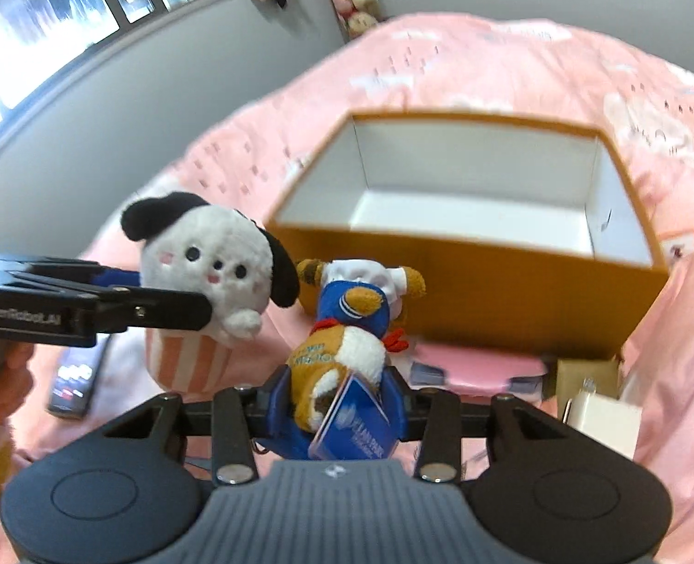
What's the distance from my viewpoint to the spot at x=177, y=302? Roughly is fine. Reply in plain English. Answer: Maybe 148 mm.
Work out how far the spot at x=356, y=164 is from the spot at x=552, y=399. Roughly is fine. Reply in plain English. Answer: The distance is about 331 mm.
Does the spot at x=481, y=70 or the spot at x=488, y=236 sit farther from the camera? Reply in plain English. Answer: It would be the spot at x=481, y=70.
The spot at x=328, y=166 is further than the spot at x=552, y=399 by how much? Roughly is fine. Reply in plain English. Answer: My estimate is 133 mm.
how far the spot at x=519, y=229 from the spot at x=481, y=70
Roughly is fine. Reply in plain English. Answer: Around 298 mm, point to point.
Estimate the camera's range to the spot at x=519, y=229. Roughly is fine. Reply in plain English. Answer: That's 357 mm.
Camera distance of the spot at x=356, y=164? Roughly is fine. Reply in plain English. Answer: The camera is 406 mm from the spot at x=356, y=164.
